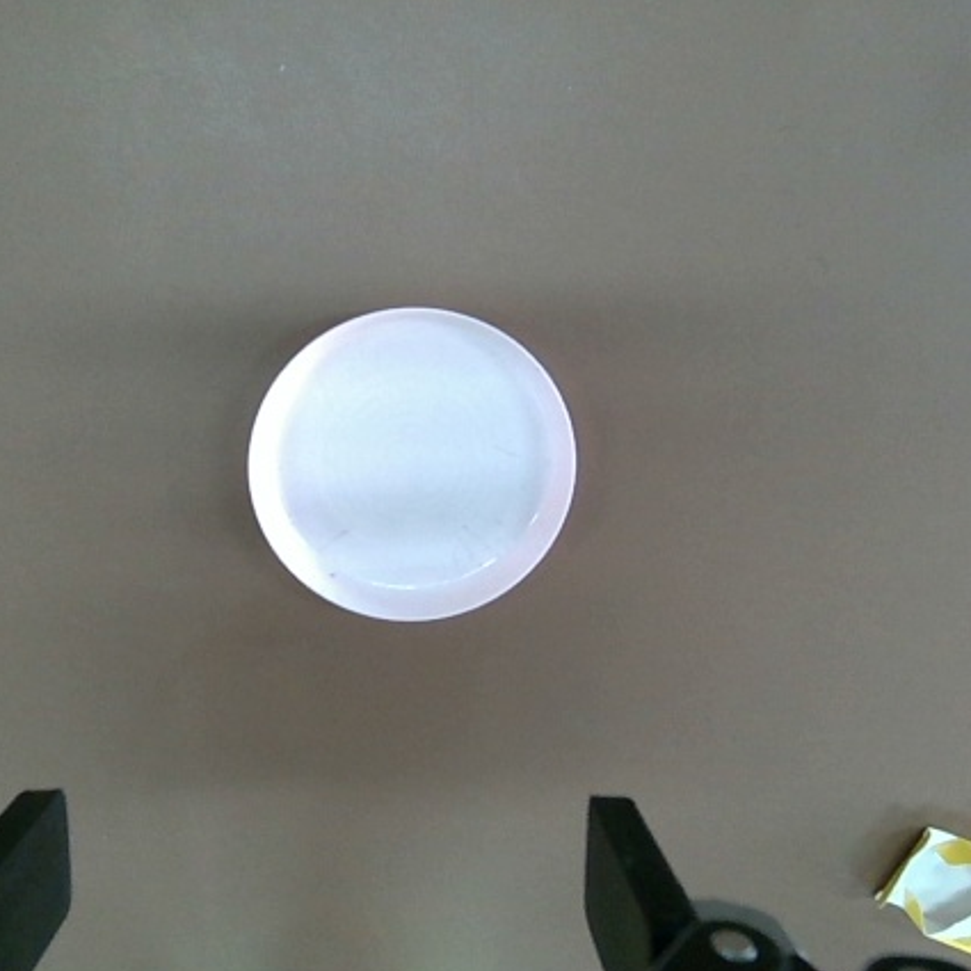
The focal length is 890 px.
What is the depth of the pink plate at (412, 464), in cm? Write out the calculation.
True span ≈ 18.7 cm
Opposite edges: (247, 466), (576, 466)
Apparent span = 576 - 247 = 329 px
Distance = focal length · true span / apparent span = 890 · 18.7 / 329 = 50.6 cm
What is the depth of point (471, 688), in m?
0.567
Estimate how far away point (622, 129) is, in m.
0.462
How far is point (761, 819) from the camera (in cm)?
60.7
